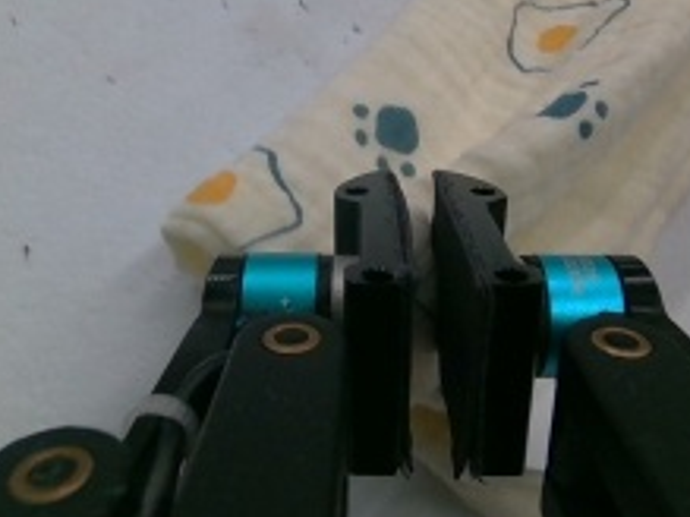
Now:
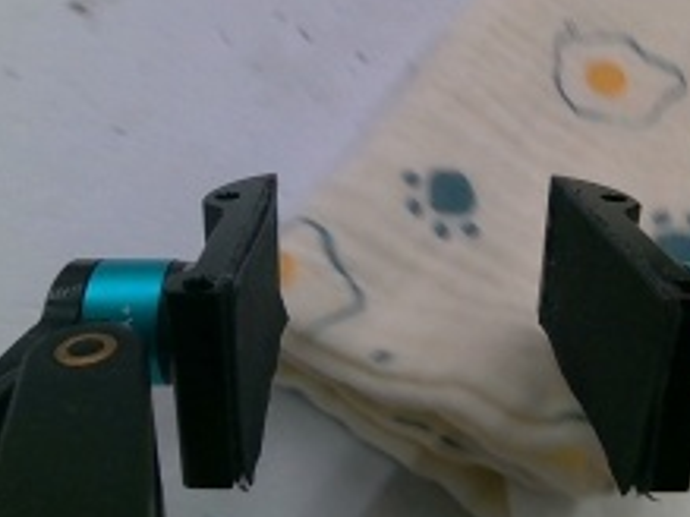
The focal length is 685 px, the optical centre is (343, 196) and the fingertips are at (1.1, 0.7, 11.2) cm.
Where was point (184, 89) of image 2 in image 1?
[178, 46]
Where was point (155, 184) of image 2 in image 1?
[139, 130]
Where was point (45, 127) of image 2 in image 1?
[40, 71]
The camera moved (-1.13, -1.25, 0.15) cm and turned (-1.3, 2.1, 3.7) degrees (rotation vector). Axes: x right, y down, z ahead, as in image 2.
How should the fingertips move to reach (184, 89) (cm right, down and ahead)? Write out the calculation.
Same point in image 1: (178, 46)
Lens distortion: small
Corrected for the turn = (178, 46) rotated by (1.3, -2.1, -3.7) degrees = (140, 40)
Disparity in y = 40 - 89 = -49 px
Pixels from centre = 40 - 196 = -156 px
Depth = (focal length * move down - pixels from centre * move ahead) / disparity = (685 * (-1.25) - (-156) * 0.15) / (-49) = (-856.25 - (-23.4)) / (-49) = -832.85 / (-49) = 17.0 cm
Right of the camera = (x - centre x) * depth / focal length = (184 - 343) * 17.0 / 685 = -3.9 cm
Down from the camera = (y - centre y) * depth / focal length = (89 - 196) * 17.0 / 685 = -2.7 cm
Offset = (right, down, depth) - fingertips = (-3.9, -2.7, 17.0) - (1.1, 0.7, 11.2) = (-5.0, -3.4, 5.8) cm
Between the fingers? no
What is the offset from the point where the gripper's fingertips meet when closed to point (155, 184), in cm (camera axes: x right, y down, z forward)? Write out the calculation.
Same point in image 1: (139, 130)
Lens distortion: small
Corrected for the turn = (139, 130) rotated by (1.3, -2.1, -3.7) degrees = (106, 128)
Disparity in y = 128 - 184 = -56 px
Pixels from centre = 128 - 196 = -68 px
Depth = (focal length * move down - pixels from centre * move ahead) / disparity = (685 * (-1.25) - (-68) * 0.15) / (-56) = (-856.25 - (-10.2)) / (-56) = -846.05 / (-56) = 15.1 cm
Right of the camera = (x - centre x) * depth / focal length = (155 - 343) * 15.1 / 685 = -4.1 cm
Down from the camera = (y - centre y) * depth / focal length = (184 - 196) * 15.1 / 685 = -0.3 cm
Offset = (right, down, depth) - fingertips = (-4.1, -0.3, 15.1) - (1.1, 0.7, 11.2) = (-5.2, -1.0, 3.9) cm
Between the fingers? no
